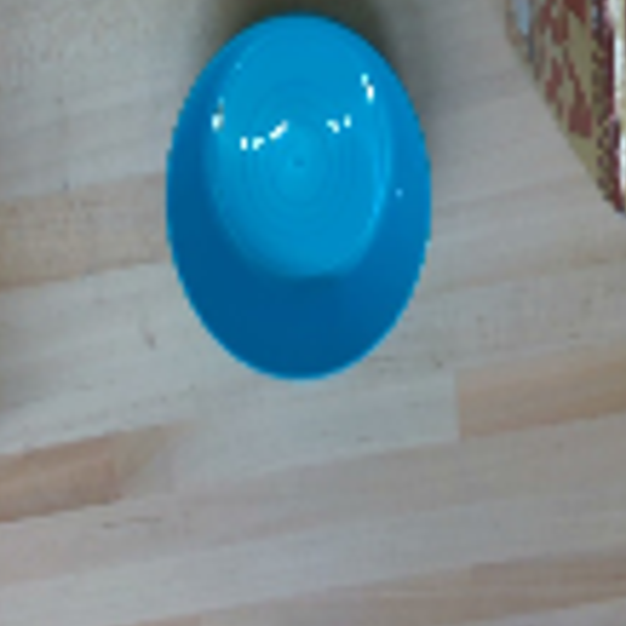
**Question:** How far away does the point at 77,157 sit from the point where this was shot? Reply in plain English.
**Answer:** About 39.5 centimetres from the camera.

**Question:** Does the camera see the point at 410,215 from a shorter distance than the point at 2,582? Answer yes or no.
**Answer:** yes

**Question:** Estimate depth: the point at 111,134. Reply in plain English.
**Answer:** 39.1 centimetres or so.

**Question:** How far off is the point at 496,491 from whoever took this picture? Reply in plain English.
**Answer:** Close to 44.2 centimetres.

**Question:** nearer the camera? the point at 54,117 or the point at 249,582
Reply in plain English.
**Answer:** The point at 54,117.

